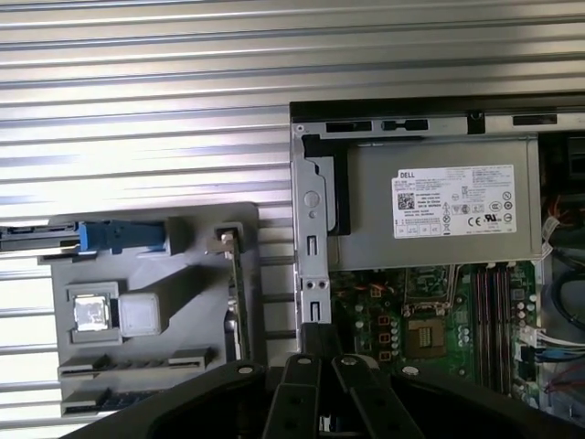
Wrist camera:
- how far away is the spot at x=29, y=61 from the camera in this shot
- around 374 mm
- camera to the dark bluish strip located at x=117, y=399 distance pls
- around 367 mm
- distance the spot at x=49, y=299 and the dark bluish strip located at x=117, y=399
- around 127 mm
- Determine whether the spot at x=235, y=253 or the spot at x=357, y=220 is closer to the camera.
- the spot at x=357, y=220
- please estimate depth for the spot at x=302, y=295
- around 209 mm
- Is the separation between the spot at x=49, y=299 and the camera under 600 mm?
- yes
